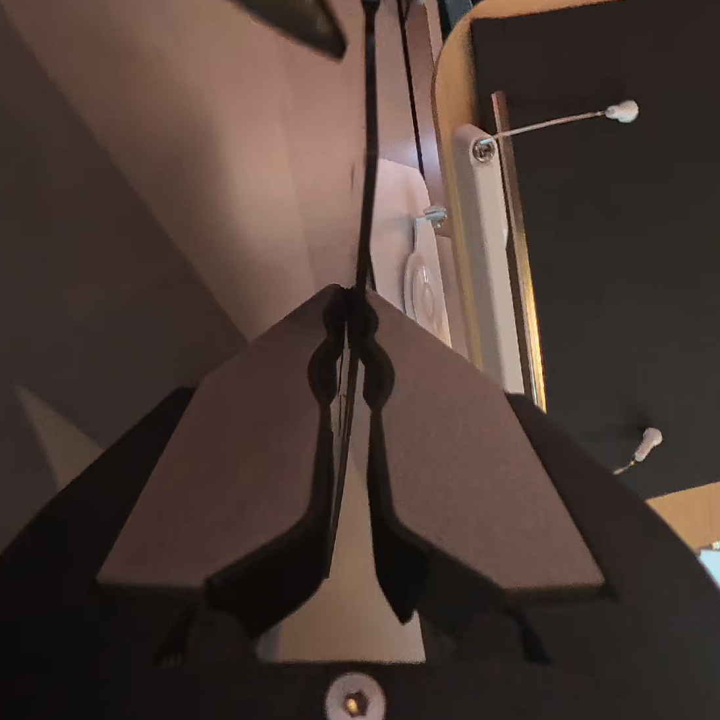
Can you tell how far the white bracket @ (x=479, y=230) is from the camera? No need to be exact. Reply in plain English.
The distance from the camera to the white bracket @ (x=479, y=230) is 27 centimeters.
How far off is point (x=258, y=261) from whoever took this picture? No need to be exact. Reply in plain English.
Point (x=258, y=261) has a depth from the camera of 24 centimeters.
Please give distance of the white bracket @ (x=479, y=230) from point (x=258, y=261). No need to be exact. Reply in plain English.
Measured in 3D, the distance from the white bracket @ (x=479, y=230) to point (x=258, y=261) is 11 centimeters.
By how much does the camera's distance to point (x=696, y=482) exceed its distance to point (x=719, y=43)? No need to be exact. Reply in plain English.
The distance from the camera to point (x=696, y=482) exceeds that to point (x=719, y=43) by 6 centimeters.
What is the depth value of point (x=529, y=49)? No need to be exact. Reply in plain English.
Point (x=529, y=49) lies at roughly 27 centimeters from the camera.
